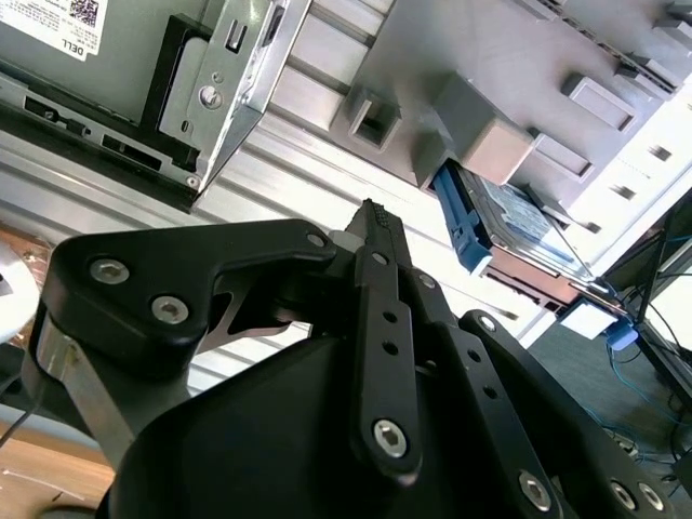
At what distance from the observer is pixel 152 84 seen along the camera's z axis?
0.176m

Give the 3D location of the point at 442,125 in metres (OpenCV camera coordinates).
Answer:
(0.078, -0.104, 0.340)

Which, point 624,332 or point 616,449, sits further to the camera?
point 624,332

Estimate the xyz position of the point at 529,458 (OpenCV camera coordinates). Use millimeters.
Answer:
(31, 34, 71)

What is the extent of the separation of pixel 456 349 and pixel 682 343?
1683 millimetres

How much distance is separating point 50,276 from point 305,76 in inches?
11.66

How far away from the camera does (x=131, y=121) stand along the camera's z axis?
0.633 feet

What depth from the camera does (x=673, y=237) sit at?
3.696 feet

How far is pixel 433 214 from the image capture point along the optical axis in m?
0.391

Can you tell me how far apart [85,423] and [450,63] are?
32.2 cm

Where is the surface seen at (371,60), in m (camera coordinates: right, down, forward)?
(0.020, -0.147, 0.318)

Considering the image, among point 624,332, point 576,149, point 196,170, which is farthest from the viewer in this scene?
point 576,149

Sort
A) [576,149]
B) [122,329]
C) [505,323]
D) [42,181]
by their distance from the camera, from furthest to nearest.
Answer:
[505,323] > [42,181] > [576,149] > [122,329]

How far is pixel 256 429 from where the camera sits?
0.064 meters

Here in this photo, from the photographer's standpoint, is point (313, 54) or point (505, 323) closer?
point (313, 54)

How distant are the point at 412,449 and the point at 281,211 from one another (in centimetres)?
34.4

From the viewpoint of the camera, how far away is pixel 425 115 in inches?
13.28

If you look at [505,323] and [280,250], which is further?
[505,323]

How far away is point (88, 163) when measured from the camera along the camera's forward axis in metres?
0.191

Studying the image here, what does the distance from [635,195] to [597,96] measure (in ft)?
0.368

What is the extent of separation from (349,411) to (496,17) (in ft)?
1.052

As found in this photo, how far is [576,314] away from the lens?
0.806 ft

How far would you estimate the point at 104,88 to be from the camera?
18.7 cm
